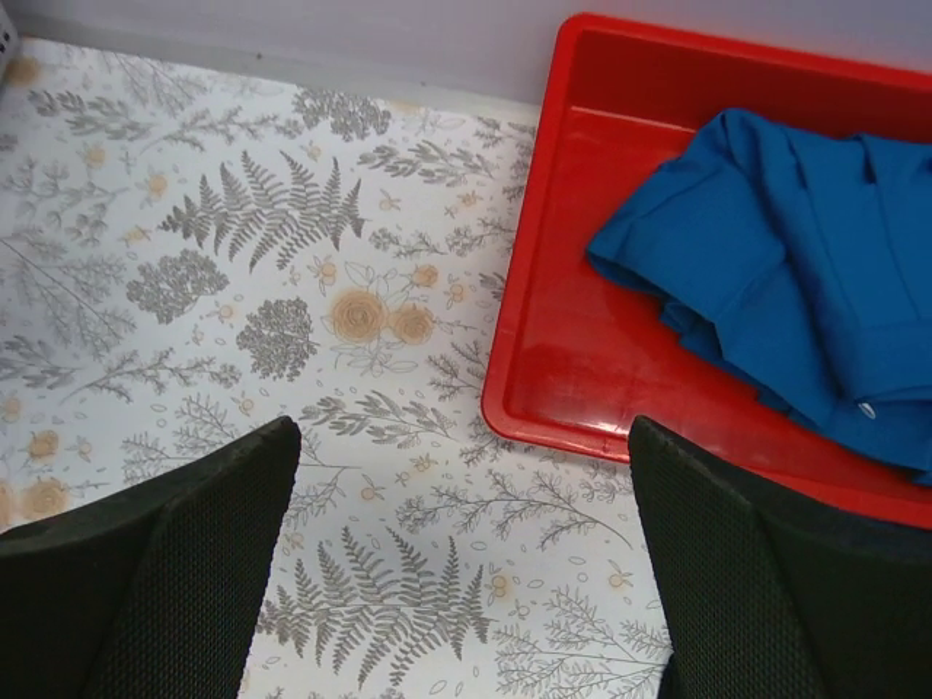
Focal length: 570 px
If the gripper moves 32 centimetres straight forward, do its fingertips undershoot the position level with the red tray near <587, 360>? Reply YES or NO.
NO
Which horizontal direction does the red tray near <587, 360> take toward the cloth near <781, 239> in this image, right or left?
right
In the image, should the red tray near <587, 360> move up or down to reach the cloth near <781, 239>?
up
